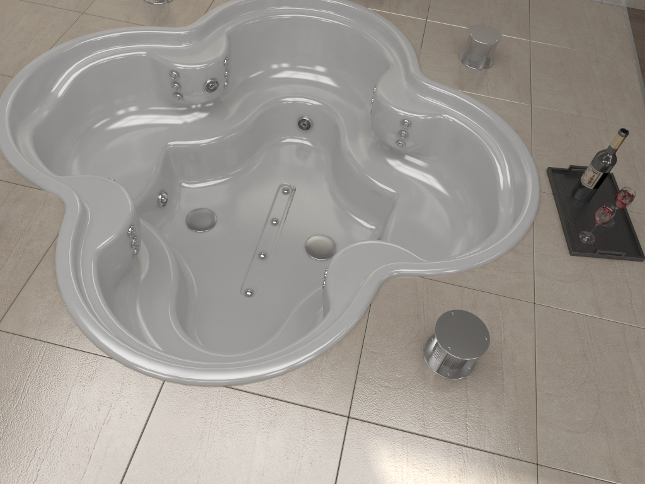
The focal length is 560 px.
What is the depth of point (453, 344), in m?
1.493
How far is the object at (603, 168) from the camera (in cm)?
191.8
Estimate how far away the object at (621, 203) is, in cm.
191.0
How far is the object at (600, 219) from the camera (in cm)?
185.5
